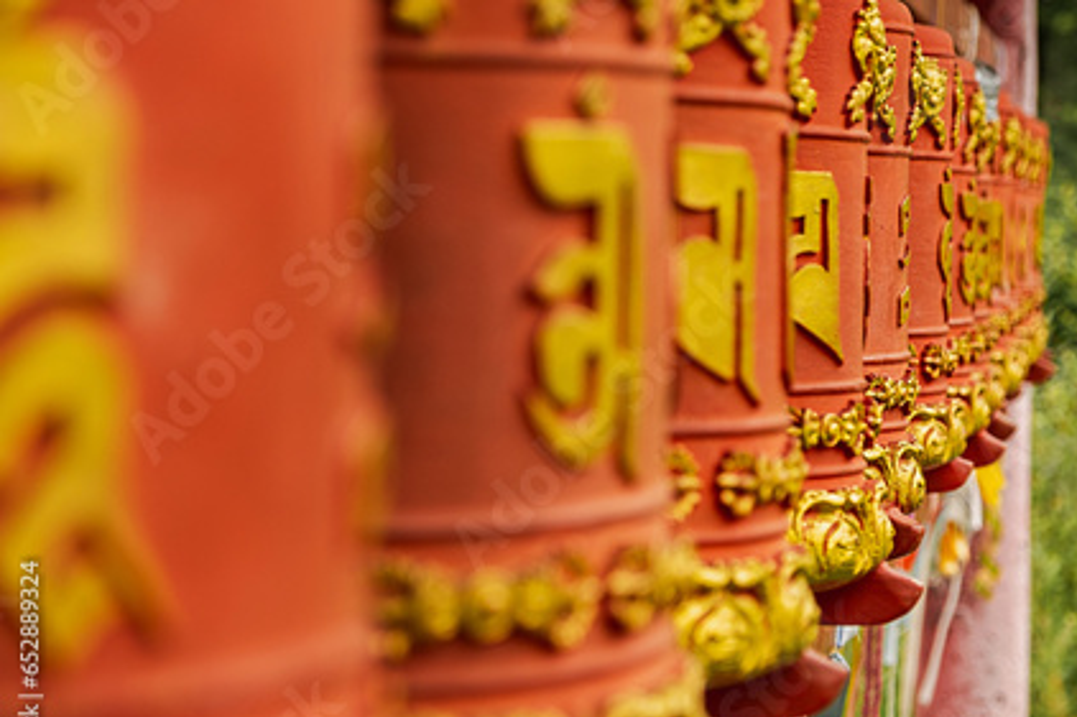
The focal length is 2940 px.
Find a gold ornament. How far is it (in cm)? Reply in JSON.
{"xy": [843, 532], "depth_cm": 220.5}
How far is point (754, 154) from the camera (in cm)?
191.1
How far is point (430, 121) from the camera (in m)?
1.562
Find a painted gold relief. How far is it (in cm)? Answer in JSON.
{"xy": [588, 297], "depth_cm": 158.7}
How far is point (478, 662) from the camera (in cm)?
157.6
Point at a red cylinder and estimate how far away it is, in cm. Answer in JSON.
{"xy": [935, 246], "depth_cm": 293.1}
